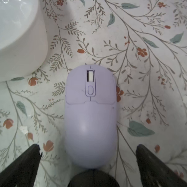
How far is the lilac mouse located at column 91, row 124 from where the fingertips are? (Unit: cm)
2

From the hand camera, give the black mouse located at column 93, row 178's vertical offset from the gripper centerline. (Unit: cm) Use signs: + is down.
+3

Compute the depth of the black mouse located at column 93, row 178 in camera coordinates. (Unit: cm)
10

